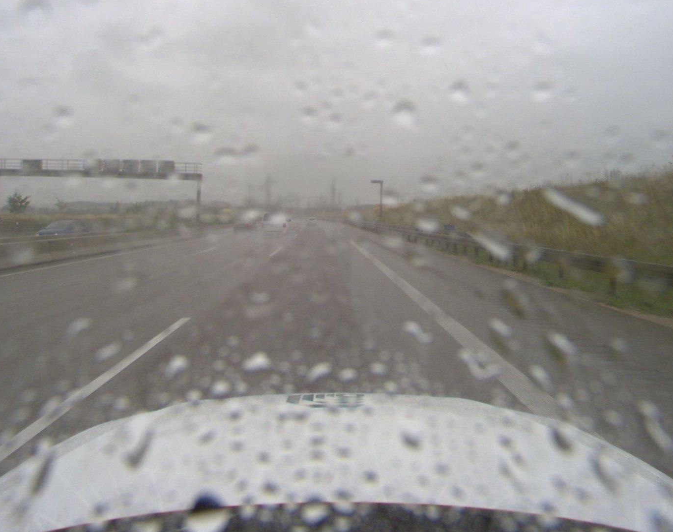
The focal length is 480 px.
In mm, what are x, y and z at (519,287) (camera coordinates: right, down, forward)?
(3733, 407, 10078)

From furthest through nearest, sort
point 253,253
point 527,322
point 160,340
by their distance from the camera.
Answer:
point 253,253 → point 527,322 → point 160,340

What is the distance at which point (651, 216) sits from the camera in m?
14.2

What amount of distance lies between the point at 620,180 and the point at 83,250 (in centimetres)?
2279

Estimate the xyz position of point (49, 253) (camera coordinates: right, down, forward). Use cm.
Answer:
(-1089, -48, 1765)

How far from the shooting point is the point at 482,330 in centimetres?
656

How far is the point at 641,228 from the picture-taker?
570 inches

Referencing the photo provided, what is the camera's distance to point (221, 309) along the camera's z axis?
7759 millimetres

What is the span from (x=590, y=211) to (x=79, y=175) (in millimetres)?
42480

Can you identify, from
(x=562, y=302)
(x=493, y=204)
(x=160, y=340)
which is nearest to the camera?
(x=160, y=340)

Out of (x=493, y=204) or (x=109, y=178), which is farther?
(x=109, y=178)

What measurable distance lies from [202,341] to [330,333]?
164 cm

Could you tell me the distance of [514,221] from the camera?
24072 millimetres

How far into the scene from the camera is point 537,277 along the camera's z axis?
39.6 feet

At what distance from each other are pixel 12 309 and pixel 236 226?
34.4 metres

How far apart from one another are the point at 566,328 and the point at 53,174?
4837cm

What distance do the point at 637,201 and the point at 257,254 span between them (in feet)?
220

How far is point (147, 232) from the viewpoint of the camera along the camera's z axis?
29861mm

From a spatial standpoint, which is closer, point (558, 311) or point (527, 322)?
point (527, 322)

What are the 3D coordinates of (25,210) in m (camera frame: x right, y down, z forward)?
(-37.91, -6.65, 56.04)

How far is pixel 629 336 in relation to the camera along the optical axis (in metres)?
6.12

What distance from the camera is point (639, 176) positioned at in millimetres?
20982

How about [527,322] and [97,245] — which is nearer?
[527,322]
